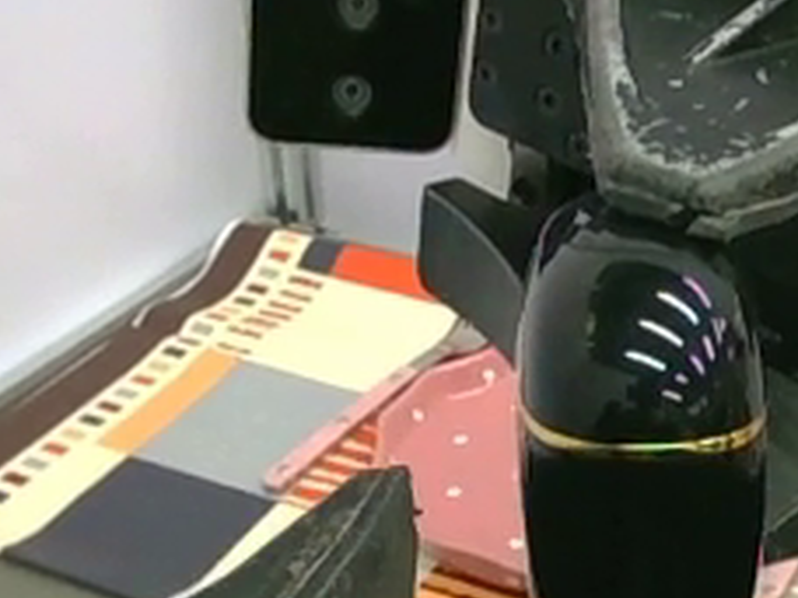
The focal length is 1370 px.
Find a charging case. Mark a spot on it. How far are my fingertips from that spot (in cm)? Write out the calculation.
Where the fingertips would meet: at (607, 500), depth ≈ 14.9 cm
Charging case: at (649, 445), depth ≈ 11.8 cm
Forward = object depth − fingertip depth = 11.8 − 14.9 = -3.1 cm
Right of the fingertips ≈ 0.3 cm
Down from the fingertips ≈ -0.9 cm
Distance = √(forward² + right² + down²) = √((-3.1)² + 0.3² + (-0.9)²) = 3.2 cm
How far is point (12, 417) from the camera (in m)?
0.733
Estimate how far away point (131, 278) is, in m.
0.881
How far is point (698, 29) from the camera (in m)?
0.171
